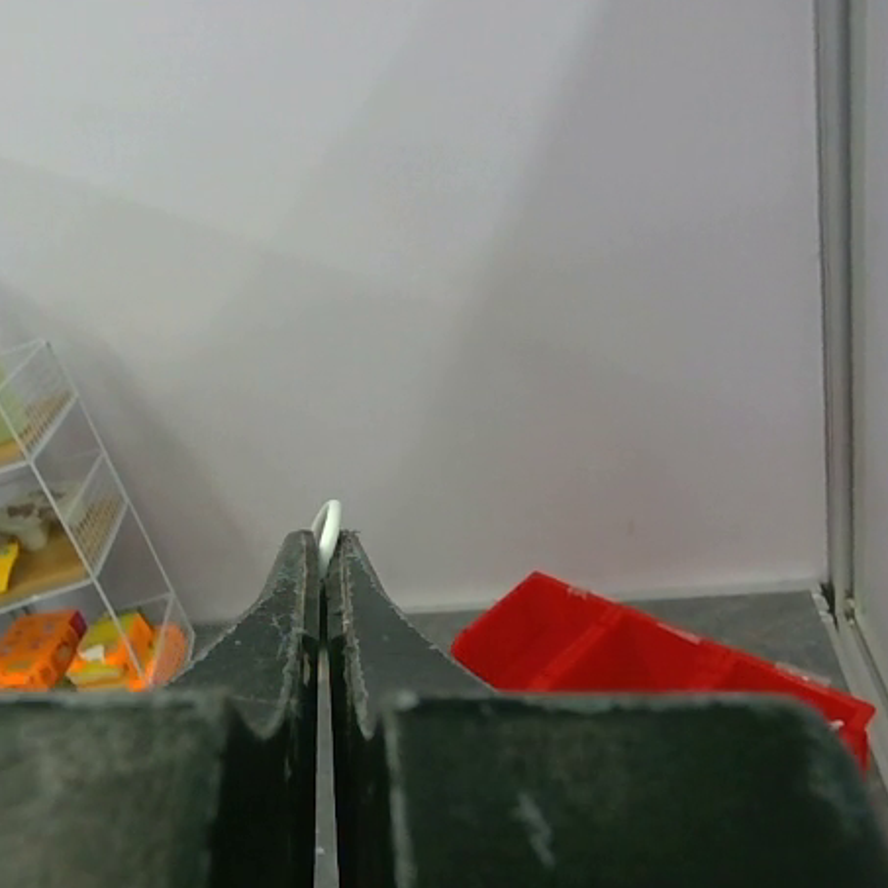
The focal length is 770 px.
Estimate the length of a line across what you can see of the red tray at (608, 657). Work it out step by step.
Real size ≈ 36.9 cm
Edge pixels: (477, 621), (873, 709)
Apparent size = √((873 - 477)² + (709 - 621)²) = 406 px
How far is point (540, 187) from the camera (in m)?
0.758
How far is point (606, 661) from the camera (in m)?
0.792
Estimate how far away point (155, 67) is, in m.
0.800
